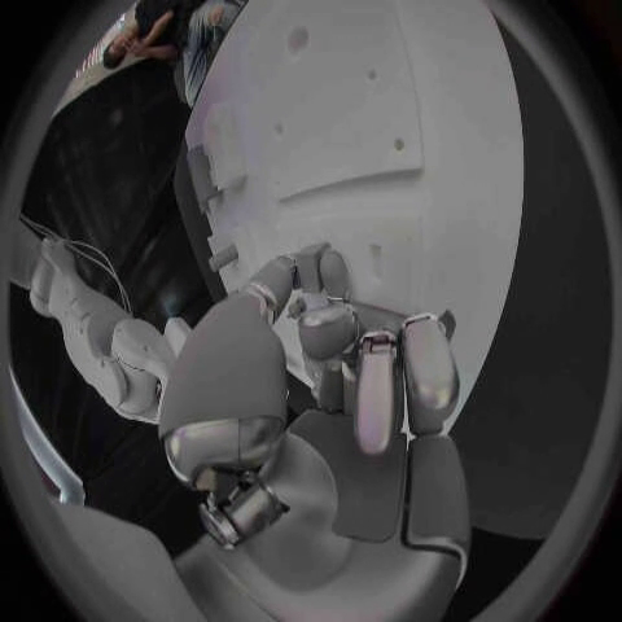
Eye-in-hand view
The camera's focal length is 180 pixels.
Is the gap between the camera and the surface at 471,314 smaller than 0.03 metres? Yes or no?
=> no
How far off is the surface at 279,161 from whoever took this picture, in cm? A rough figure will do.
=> 11 centimetres
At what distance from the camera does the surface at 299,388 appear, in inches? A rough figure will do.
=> 13 inches
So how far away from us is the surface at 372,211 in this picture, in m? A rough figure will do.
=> 0.09 metres
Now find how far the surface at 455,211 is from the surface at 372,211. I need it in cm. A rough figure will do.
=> 5 centimetres
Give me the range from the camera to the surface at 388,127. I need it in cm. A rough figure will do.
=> 6 centimetres
